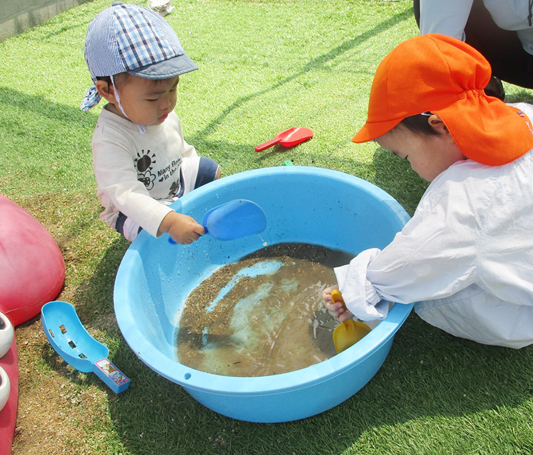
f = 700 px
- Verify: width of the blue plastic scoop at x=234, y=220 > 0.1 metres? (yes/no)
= no
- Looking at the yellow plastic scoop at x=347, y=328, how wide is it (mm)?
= 63
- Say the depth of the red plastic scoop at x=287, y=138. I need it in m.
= 1.930
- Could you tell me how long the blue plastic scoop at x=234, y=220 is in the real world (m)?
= 0.213
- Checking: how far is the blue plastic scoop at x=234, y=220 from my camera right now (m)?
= 1.499
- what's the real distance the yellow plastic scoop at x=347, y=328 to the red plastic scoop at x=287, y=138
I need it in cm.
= 72.4
